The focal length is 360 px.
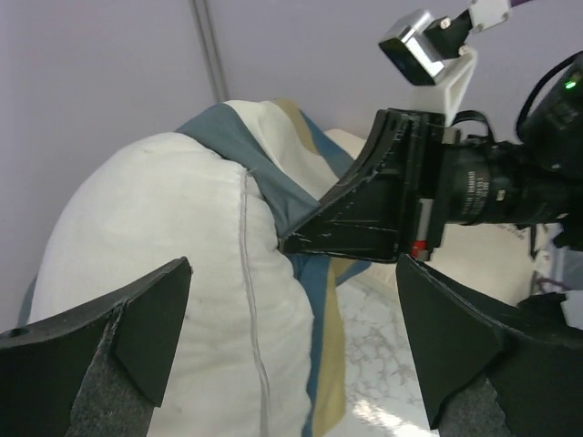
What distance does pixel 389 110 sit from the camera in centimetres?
23.7

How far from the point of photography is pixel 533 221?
250 millimetres

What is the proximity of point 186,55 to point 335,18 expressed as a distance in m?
0.324

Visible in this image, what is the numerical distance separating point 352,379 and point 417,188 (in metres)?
0.425

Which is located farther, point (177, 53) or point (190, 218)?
point (177, 53)

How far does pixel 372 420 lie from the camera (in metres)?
0.523

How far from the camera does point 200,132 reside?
0.280m

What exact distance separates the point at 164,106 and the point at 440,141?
666 millimetres

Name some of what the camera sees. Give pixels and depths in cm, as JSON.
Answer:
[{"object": "blue hem", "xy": [265, 174], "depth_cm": 26.0}]

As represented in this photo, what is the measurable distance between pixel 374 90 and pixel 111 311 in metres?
0.691

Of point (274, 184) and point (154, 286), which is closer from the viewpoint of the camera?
point (154, 286)

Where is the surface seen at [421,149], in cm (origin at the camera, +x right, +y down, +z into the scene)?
(7.7, -4.3, 21.9)

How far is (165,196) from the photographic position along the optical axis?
239 millimetres

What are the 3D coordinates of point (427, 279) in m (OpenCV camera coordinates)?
(0.044, 0.020, 0.120)

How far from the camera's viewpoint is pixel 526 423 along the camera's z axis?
68mm

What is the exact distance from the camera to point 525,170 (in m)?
0.235

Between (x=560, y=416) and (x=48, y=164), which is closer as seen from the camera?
(x=560, y=416)

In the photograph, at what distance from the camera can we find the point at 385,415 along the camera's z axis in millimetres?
525
